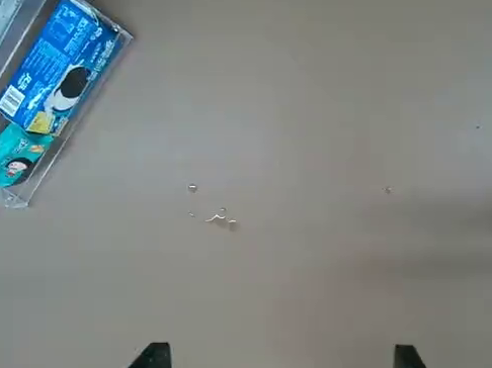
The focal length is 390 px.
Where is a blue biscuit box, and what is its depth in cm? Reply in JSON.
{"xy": [75, 46], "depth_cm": 51.1}
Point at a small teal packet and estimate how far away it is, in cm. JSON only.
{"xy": [7, 162], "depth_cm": 54.5}
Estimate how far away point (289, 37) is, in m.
0.570
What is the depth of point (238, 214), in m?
0.605
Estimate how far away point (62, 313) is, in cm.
62.8
